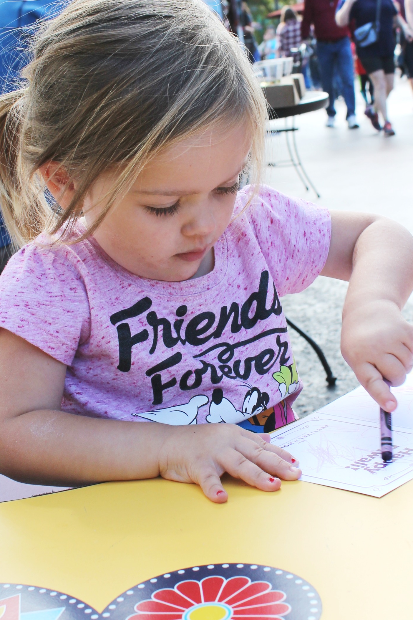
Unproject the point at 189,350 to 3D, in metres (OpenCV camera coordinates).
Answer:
(-0.03, 0.06, 1.06)

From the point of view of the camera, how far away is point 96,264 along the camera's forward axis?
1039 millimetres

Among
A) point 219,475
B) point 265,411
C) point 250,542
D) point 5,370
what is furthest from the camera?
point 265,411

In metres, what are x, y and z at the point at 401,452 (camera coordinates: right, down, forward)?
(0.21, 0.16, 0.78)

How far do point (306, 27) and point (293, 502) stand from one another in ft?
27.5

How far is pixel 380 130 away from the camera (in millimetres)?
7749

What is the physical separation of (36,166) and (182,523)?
553 mm

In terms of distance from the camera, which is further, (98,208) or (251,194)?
(251,194)

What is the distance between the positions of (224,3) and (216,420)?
7.80 metres

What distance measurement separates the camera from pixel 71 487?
887mm

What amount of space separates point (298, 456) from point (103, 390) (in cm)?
34

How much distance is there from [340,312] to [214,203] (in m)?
2.35

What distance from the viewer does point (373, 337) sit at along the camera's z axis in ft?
2.99

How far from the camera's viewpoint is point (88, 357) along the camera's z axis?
1.03 metres

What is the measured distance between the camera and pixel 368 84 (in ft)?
30.3

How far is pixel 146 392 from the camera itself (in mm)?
1045

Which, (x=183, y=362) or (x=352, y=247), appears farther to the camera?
(x=352, y=247)

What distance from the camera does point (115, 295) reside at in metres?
1.03

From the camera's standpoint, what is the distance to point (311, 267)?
4.08ft

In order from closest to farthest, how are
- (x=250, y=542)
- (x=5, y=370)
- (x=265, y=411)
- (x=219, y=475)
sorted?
(x=250, y=542), (x=219, y=475), (x=5, y=370), (x=265, y=411)

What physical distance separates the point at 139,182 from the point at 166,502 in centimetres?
38

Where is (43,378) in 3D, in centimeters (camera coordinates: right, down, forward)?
(-21, 9, 93)

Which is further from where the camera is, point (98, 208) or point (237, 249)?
point (237, 249)
